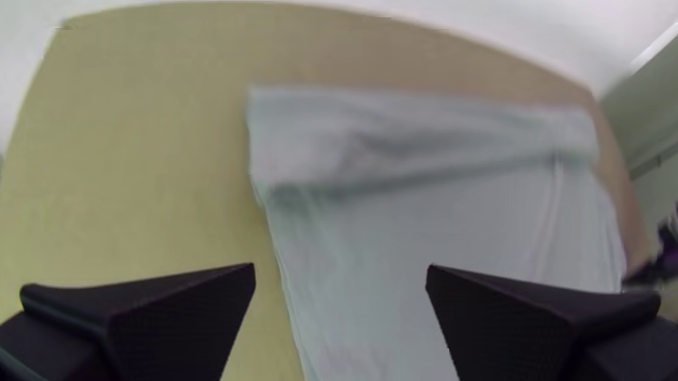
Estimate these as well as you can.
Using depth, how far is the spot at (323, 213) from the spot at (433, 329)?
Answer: 6.1 in.
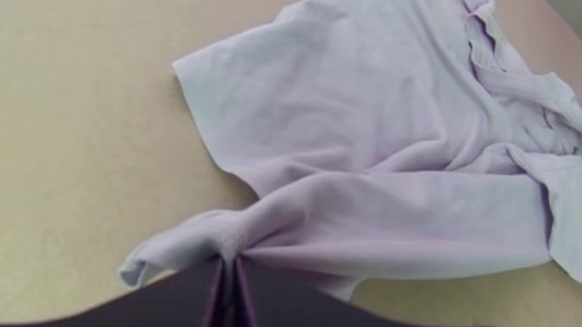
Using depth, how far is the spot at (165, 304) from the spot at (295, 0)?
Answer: 15.9 in.
